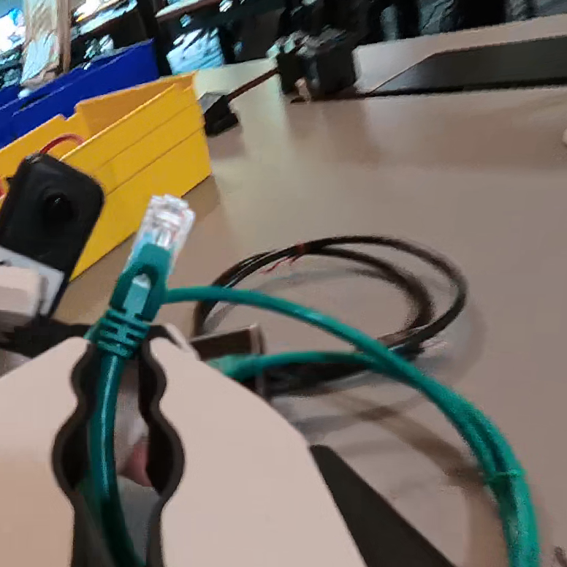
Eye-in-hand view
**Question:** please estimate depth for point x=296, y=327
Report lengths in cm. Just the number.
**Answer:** 37.0

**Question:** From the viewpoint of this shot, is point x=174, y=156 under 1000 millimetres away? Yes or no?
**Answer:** yes

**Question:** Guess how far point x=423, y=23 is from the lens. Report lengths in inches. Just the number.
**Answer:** 113.8

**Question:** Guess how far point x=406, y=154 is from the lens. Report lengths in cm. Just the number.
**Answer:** 55.7

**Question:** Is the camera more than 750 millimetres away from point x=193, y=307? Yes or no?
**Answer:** no

